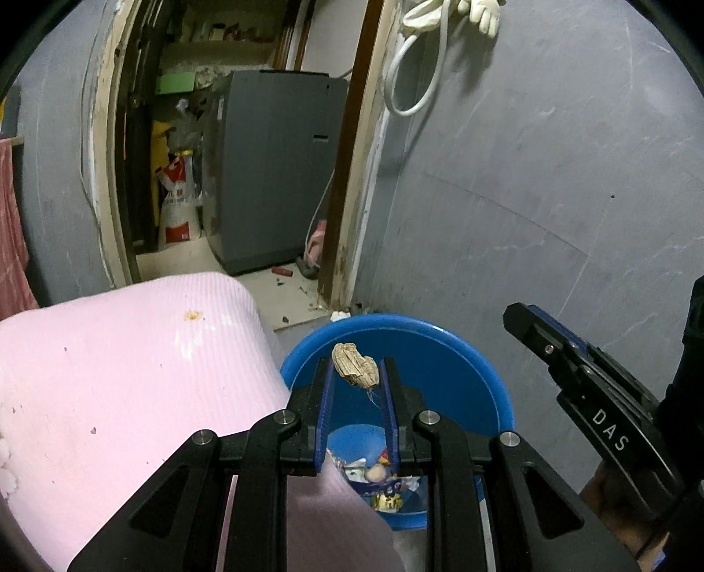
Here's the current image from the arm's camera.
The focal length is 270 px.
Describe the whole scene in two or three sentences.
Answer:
A black gripper holds a dry, tan peanut shell over a round blue bin with some litter at the bottom. A pale pink fabric surface with a few crumbs on it is on the left, and a grey wall is on the right. Behind them, an open doorway leads to a cluttered area with a large dark grey appliance.
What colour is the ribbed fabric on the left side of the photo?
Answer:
The ribbed fabric is pale pink.
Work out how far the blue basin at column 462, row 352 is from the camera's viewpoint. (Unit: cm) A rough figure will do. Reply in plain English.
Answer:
34 cm from the camera.
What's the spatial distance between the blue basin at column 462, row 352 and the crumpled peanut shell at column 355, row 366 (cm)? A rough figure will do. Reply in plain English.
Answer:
Around 27 cm, point to point.
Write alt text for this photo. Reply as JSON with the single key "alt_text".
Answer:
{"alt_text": "A black gripper holds a peanut shell above a blue bin containing some litter, beside a pale pink fabric surface, with a doorway behind."}
